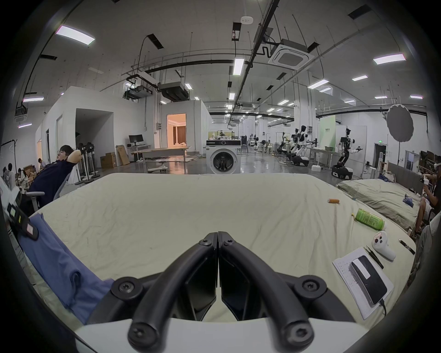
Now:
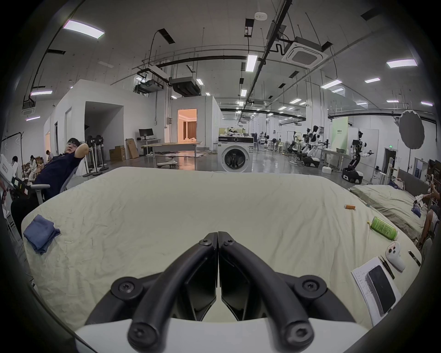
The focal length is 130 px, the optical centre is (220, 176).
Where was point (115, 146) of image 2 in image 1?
[105, 153]
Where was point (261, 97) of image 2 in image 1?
[250, 99]
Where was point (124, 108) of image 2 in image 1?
[114, 115]
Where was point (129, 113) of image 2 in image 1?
[119, 119]
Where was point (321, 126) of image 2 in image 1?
[309, 126]
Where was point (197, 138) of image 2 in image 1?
[187, 143]
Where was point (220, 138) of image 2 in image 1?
[208, 142]
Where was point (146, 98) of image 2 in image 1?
[136, 104]
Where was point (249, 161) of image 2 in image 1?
[237, 163]
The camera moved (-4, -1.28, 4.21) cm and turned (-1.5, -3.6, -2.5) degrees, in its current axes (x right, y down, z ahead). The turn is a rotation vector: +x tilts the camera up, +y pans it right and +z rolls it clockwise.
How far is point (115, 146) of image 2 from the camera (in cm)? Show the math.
Match in image 1: (105, 153)
Lens distortion: too large to triangulate
Estimated depth ~ 421.9 cm
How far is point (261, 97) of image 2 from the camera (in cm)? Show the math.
Match in image 1: (250, 99)
Lens distortion: too large to triangulate
Estimated depth ~ 734.7 cm
